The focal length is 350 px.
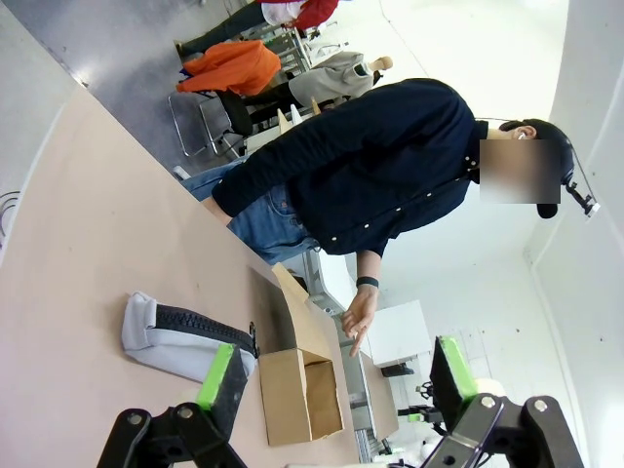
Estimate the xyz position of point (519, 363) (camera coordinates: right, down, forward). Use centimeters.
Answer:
(202.0, 121.3, 290.1)

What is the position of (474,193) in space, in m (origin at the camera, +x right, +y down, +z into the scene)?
(1.273, -0.362, 2.572)

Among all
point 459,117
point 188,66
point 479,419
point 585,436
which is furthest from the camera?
point 585,436

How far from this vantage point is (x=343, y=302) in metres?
1.614

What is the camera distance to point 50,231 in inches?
11.66

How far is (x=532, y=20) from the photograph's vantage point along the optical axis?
1.887 m

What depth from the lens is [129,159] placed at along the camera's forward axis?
0.458m

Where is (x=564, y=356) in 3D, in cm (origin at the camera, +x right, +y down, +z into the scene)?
(246.6, 114.9, 271.1)

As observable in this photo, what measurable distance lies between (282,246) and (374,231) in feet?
0.837

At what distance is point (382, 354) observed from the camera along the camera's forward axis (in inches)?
97.45

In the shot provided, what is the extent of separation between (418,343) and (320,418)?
1862mm

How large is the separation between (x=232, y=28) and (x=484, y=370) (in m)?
3.656

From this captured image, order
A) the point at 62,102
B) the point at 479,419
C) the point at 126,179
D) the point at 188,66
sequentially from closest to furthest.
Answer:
1. the point at 479,419
2. the point at 62,102
3. the point at 126,179
4. the point at 188,66

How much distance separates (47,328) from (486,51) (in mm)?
2926

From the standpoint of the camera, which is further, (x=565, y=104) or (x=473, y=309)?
(x=473, y=309)

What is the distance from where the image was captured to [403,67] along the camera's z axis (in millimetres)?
2558

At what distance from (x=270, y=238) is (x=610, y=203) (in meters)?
2.208

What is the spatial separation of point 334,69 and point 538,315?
2.983m

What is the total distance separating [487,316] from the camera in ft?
10.538

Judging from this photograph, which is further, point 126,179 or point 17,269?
point 126,179

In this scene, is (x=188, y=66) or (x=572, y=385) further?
(x=572, y=385)

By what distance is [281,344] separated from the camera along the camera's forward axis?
2.607 feet

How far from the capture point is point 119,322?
362 mm
